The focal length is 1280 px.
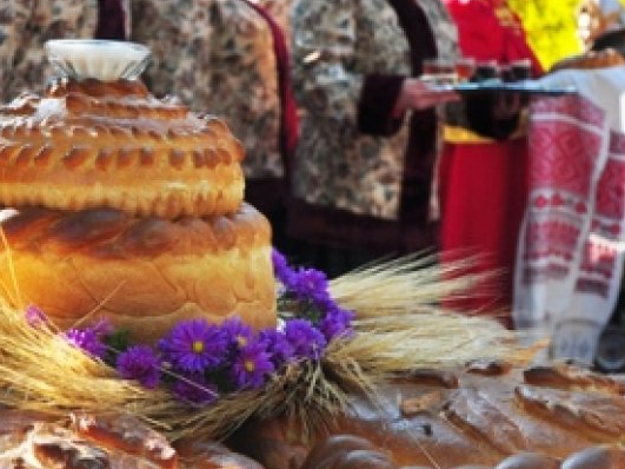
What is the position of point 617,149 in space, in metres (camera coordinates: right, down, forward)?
(1.31, -0.37, 5.64)

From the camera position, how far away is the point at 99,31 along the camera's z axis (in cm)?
328

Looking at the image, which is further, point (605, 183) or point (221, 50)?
point (605, 183)

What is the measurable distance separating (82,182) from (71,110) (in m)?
0.10

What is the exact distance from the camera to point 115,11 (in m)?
3.32

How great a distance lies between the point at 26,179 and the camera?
50.4 inches

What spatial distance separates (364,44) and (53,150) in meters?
2.97

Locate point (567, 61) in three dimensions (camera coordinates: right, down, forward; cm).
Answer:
(107, -73, 551)

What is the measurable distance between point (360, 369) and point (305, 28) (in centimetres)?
281

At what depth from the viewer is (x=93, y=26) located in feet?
10.5

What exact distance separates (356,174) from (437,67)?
0.42 metres

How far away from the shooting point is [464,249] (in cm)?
497

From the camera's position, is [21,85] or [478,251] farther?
[478,251]

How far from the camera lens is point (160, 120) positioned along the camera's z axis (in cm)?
135

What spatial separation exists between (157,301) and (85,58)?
0.29 meters

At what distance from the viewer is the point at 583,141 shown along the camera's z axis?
17.9 ft

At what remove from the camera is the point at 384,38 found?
4.15m

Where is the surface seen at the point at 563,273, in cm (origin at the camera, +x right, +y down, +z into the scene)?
(107, 17, 558)

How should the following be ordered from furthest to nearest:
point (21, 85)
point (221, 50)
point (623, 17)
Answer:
point (623, 17) > point (221, 50) > point (21, 85)

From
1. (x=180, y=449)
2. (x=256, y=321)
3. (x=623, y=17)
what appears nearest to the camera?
(x=180, y=449)

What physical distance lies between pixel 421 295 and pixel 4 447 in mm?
764

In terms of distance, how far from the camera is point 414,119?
4.20 m

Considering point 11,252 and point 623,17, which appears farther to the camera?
point 623,17
